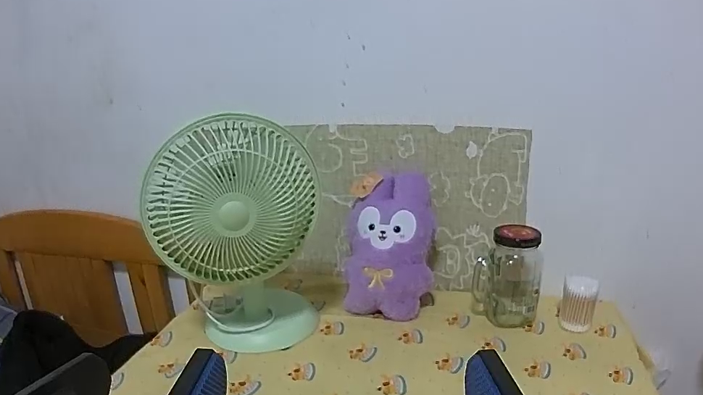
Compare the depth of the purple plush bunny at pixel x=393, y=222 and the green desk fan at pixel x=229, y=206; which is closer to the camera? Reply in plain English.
The green desk fan, by the look of it.
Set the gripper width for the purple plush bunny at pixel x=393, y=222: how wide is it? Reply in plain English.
Somewhere near 12.0 cm.
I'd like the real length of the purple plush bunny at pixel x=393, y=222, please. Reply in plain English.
close to 22.2 cm
